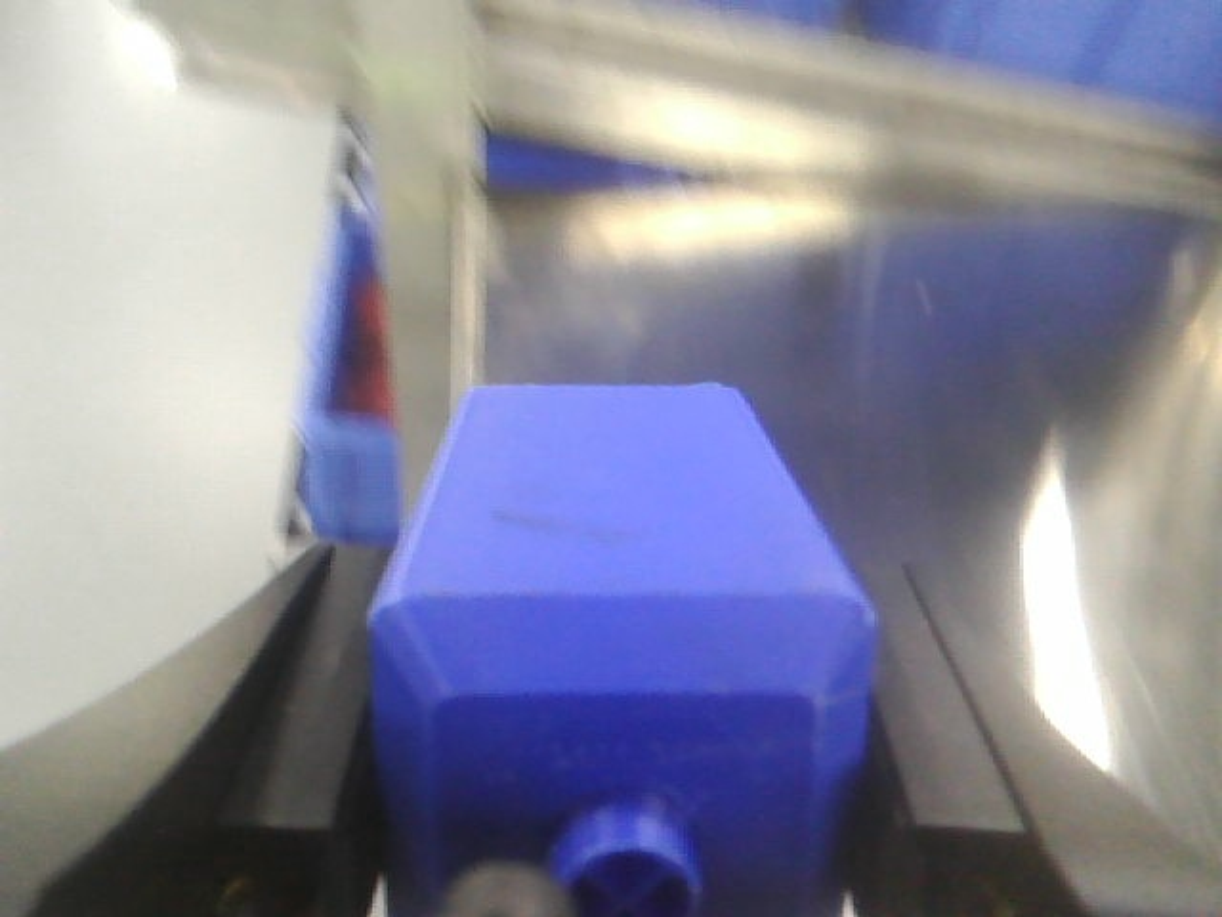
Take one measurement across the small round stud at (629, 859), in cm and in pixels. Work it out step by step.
Actual size ≈ 1.2 cm
Edge pixels: (550, 859), (695, 859)
Size in pixels = 695 − 550 = 145 px
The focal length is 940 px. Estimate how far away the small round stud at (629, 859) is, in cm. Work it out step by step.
Distance from the camera = focal length × actual size / size in pixels = 940 × 1.2 / 145 = 7.8 cm
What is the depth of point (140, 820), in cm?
6.2
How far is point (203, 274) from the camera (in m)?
1.56
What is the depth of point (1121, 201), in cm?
64.4
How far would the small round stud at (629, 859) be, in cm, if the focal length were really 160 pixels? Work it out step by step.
Distance from the camera = focal length × actual size / size in pixels = 160 × 1.2 / 145 = 1.3 cm
